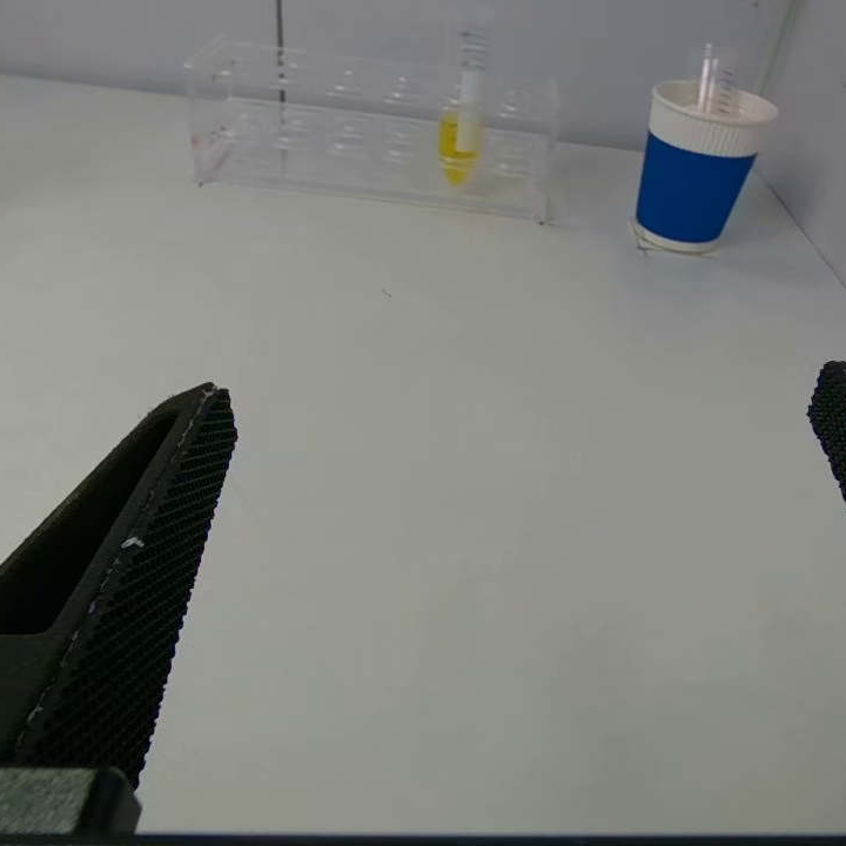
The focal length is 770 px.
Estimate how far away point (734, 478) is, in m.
0.334
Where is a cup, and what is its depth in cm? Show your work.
Location: (705, 145)
Edge pixels: (683, 252), (712, 113)
Span in the image = √((712 − 683)² + (252 − 113)²) = 142 px
Actual span ≈ 8.9 cm
Distance = focal length × actual span / span in the image = 770 × 8.9 / 142 = 48.3 cm
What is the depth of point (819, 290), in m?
0.491
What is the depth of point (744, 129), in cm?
44.9
